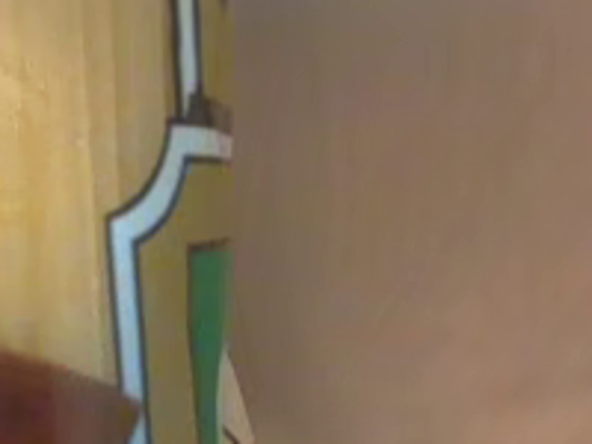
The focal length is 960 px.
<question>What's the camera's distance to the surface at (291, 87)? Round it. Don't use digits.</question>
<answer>Forty centimetres.</answer>
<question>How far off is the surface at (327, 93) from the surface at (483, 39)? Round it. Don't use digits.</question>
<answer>Seven centimetres.</answer>
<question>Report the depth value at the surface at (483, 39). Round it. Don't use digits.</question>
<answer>Forty-two centimetres.</answer>
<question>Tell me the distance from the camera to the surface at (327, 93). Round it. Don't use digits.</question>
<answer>Forty centimetres.</answer>
